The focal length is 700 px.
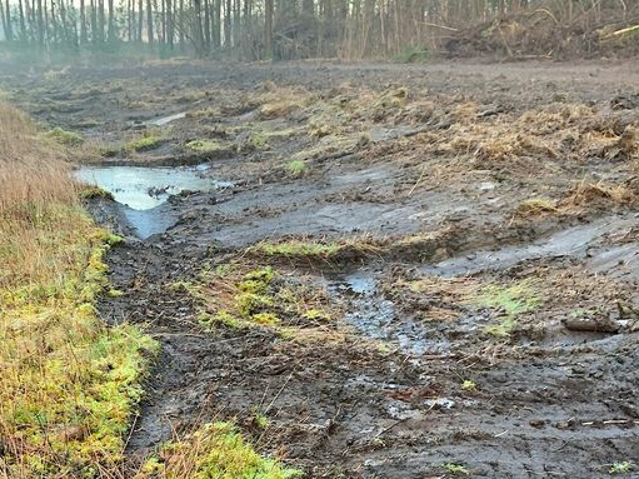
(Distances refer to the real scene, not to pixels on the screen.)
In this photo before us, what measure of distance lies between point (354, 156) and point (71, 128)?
1109cm

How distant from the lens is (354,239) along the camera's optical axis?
24.0 feet

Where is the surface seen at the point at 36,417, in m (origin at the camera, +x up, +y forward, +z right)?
(-0.94, 3.70, -1.49)

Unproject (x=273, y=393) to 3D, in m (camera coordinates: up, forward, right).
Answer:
(-0.92, 4.20, -0.28)

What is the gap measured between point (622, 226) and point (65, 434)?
15.9 ft

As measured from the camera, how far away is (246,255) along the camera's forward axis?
7.25 meters

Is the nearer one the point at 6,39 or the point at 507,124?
the point at 507,124

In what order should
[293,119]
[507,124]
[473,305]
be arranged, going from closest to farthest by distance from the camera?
[473,305] < [507,124] < [293,119]

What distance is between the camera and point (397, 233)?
7.42 meters

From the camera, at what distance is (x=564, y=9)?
20566 mm

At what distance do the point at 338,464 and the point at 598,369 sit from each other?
5.71 ft

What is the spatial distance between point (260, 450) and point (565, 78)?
12.5 meters

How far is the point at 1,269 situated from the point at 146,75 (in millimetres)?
30553

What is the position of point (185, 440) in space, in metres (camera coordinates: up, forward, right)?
(-1.03, 3.58, -0.68)

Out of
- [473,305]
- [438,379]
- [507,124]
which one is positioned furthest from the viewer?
[507,124]

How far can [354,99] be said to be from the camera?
1483 centimetres

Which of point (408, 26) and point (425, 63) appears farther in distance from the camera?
point (408, 26)

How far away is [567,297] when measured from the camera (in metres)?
5.26

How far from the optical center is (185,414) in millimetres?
3990

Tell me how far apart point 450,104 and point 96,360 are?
8.86m

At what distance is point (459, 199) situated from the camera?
774cm

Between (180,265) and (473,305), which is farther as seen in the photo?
(180,265)

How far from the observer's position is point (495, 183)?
7849 millimetres
